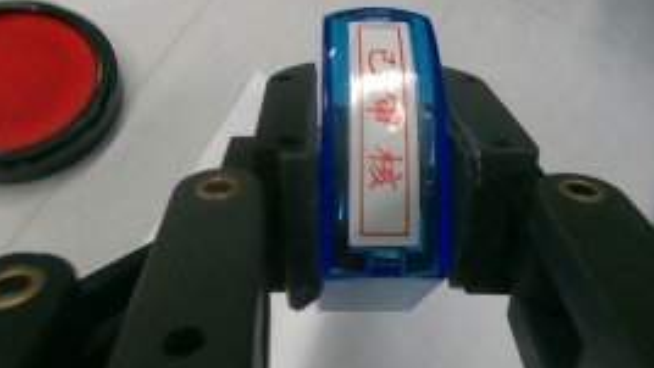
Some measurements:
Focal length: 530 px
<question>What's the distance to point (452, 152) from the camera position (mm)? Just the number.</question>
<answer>96</answer>
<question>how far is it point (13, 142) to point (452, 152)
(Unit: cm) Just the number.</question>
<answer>14.5</answer>
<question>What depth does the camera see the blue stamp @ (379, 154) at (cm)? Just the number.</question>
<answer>9.4</answer>
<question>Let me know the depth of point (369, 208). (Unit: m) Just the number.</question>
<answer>0.094</answer>
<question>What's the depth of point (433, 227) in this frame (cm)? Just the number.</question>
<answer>9.4</answer>
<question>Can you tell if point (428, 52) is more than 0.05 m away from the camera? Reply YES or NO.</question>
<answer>YES.</answer>
